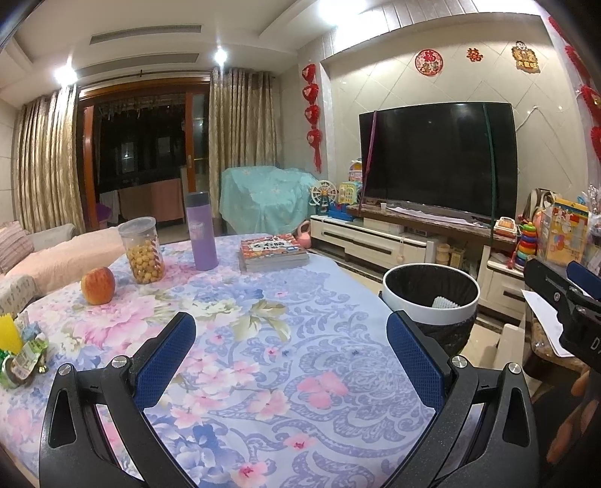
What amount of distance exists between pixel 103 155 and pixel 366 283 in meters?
3.90

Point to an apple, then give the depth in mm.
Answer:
(98, 285), 364 mm

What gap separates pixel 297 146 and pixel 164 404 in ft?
9.33

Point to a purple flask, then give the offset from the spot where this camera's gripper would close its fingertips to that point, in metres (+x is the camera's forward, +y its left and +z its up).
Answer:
(200, 231), offset (0.400, 0.212, 0.073)

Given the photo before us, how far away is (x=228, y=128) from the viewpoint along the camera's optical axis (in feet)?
8.15

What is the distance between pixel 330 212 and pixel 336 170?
0.51 meters

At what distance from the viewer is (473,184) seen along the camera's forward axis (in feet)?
3.29

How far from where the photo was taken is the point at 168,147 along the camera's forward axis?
3.06m

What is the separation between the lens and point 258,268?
54.1 cm

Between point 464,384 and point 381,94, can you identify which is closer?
point 464,384

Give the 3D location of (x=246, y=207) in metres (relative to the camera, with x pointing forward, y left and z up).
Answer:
(2.171, 0.408, 0.373)

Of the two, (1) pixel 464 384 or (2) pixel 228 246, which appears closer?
(1) pixel 464 384

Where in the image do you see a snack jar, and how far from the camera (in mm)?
[142,249], 469 mm

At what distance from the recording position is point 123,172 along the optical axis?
2836 mm

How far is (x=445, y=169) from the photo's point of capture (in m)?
1.14

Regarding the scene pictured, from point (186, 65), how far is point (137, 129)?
137.1 cm

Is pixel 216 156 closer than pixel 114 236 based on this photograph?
No

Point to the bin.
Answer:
(432, 300)

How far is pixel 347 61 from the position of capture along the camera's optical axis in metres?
1.68

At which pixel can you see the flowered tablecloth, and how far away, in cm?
(263, 368), 25.4 cm

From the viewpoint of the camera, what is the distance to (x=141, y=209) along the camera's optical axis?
3.27 m

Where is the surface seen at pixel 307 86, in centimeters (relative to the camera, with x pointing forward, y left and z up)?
(204.7, -20.2, 172.0)
